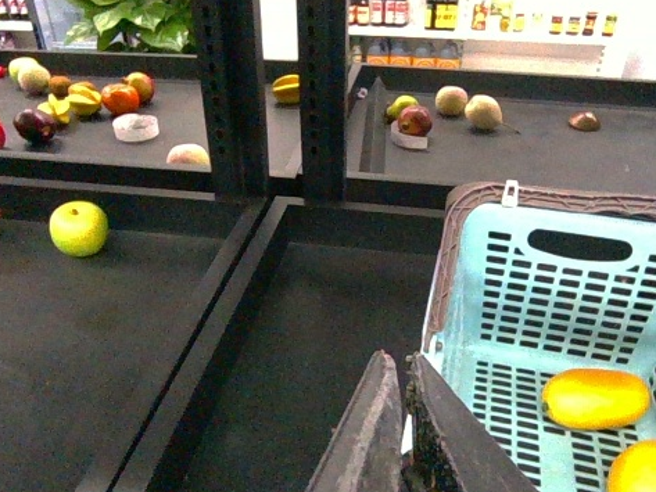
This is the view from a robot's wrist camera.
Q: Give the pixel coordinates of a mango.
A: (594, 397)
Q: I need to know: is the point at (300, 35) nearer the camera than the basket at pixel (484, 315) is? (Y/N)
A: N
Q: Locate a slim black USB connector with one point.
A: slim black USB connector not found
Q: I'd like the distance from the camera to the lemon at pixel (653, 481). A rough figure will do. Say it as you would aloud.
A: forty-six centimetres
